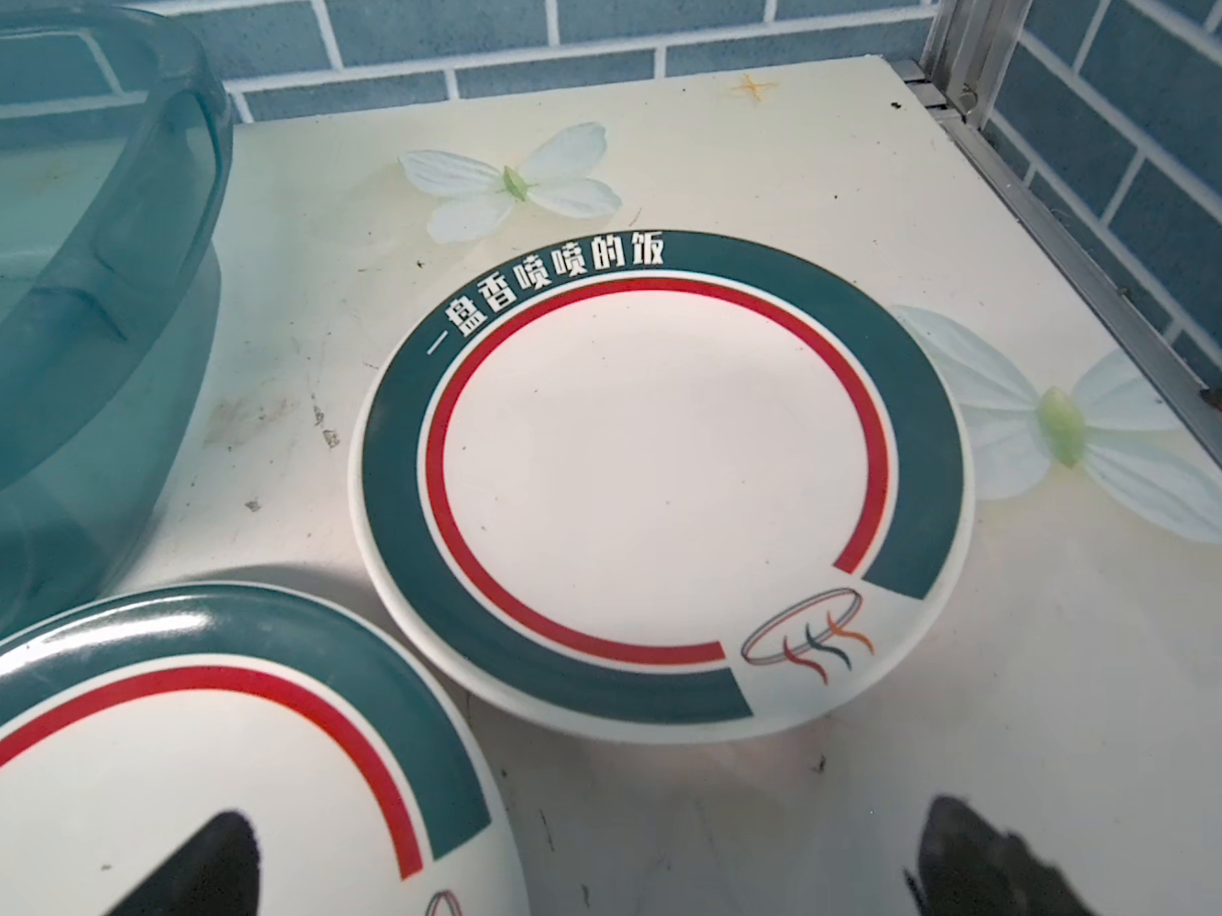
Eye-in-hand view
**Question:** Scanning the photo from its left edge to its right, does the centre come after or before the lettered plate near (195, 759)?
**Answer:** After.

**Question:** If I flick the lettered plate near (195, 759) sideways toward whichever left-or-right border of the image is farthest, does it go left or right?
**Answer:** Right.

